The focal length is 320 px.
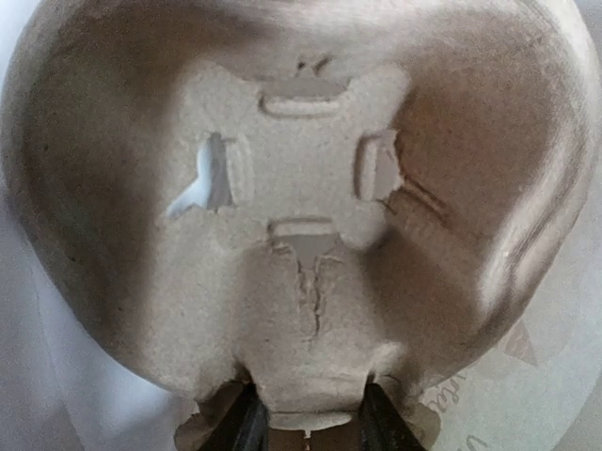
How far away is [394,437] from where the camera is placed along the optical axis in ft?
0.201

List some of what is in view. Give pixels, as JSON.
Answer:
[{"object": "pulp carrier", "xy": [301, 234]}]

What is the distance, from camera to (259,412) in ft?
0.256
